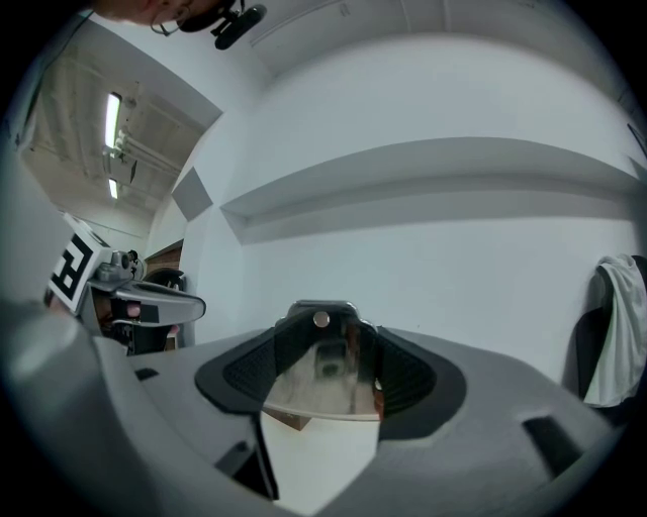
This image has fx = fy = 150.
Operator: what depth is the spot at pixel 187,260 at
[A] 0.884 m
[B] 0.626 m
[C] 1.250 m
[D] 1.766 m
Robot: [B]
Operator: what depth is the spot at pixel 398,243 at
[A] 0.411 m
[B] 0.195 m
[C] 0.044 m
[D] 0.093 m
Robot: [A]
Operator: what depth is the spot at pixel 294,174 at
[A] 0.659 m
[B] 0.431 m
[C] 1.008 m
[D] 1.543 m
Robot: [B]
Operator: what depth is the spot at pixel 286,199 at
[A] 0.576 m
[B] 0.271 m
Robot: [A]
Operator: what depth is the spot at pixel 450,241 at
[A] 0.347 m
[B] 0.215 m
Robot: [A]
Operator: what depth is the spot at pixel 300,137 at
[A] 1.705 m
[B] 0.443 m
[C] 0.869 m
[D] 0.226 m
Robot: [B]
